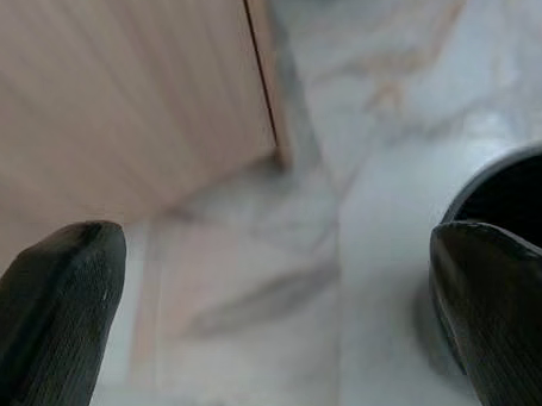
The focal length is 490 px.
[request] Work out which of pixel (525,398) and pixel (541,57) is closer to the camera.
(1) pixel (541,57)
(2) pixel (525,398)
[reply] 2
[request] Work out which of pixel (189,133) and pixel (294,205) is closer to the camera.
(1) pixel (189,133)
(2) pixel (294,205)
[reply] 1
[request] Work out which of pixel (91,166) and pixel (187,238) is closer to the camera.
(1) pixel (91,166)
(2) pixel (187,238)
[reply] 1
